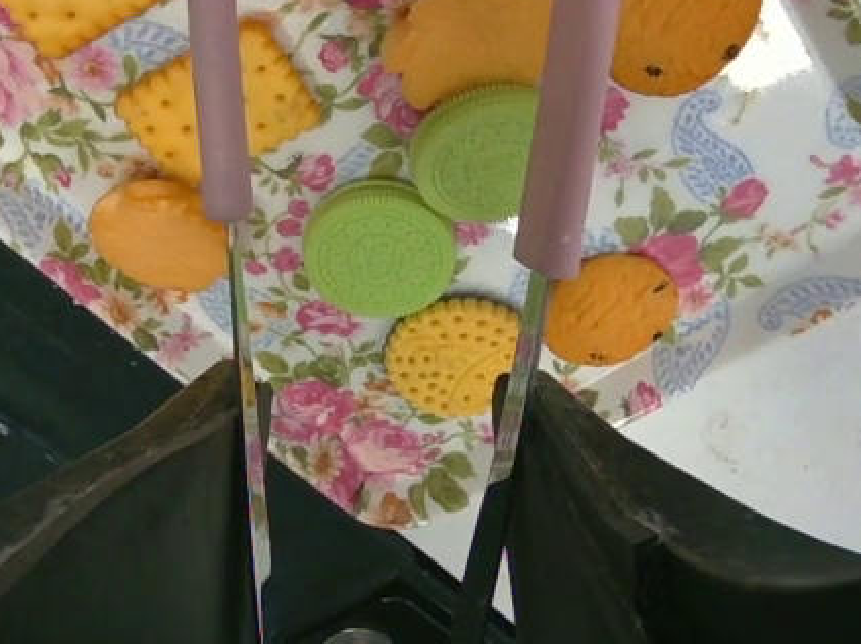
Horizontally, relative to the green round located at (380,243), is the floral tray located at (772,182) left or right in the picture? right
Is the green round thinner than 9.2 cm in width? yes
